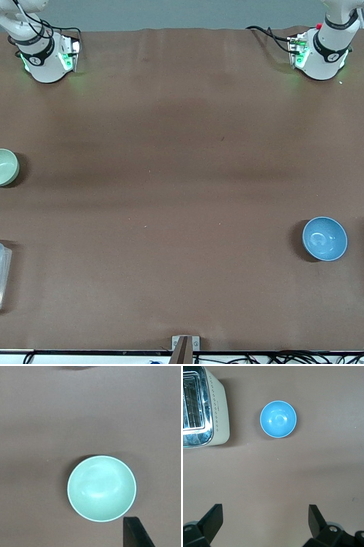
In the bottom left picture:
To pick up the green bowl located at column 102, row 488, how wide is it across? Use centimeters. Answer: 13.9 cm.
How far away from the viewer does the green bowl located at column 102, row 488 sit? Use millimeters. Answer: 630 mm.
